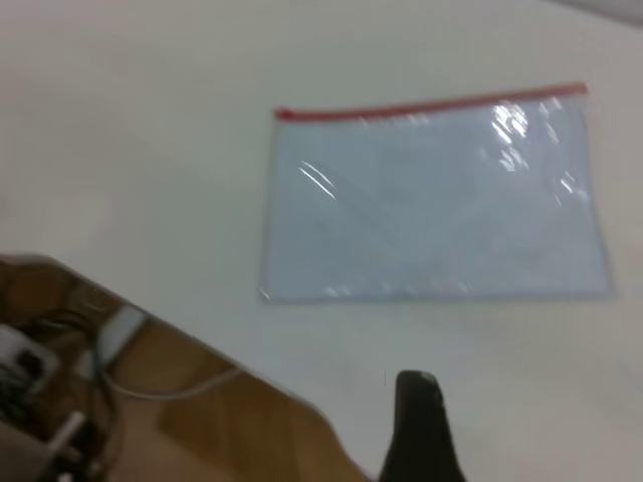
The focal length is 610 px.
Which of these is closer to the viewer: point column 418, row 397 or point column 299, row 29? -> Point column 418, row 397.
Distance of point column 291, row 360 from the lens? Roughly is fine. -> 530 millimeters.
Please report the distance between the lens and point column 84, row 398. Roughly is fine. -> 1378 millimeters.
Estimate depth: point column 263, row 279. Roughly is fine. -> 572 millimeters.
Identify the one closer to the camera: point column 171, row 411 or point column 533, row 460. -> Point column 533, row 460.
